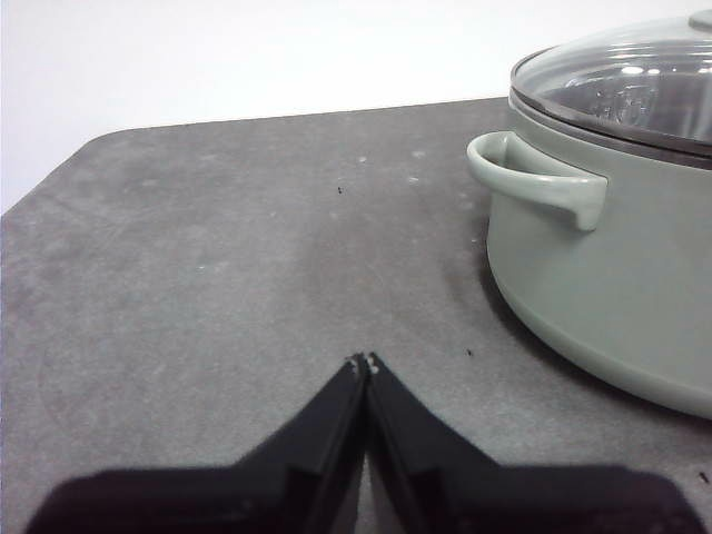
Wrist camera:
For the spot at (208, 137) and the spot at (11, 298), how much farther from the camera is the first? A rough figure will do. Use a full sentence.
From the viewpoint, the spot at (208, 137) is farther than the spot at (11, 298) by approximately 302 millimetres.
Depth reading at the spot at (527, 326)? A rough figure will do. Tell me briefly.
The depth of the spot at (527, 326) is 288 millimetres.
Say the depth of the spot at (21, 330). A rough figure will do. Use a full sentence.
The distance between the lens and the spot at (21, 330) is 345 millimetres.
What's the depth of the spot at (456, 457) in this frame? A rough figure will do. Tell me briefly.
The camera depth at the spot at (456, 457) is 81 millimetres.
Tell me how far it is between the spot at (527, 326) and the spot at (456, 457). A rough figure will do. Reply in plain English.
Straight-line distance, the spot at (527, 326) to the spot at (456, 457): 222 millimetres.
